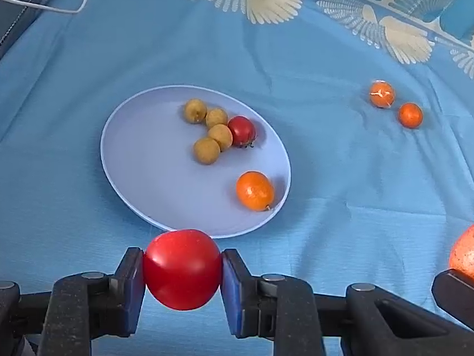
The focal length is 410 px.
Query: In a left-right mirrored copy of this photo, which side shows the blue cloth at (x=363, y=187), right or left?
Result: Left
Query: If the gripper ignored the item closer to the image's top edge, which of the small orange fruit at (x=255, y=192) or the small red tomato at (x=242, y=132) would it pick?
Result: The small orange fruit
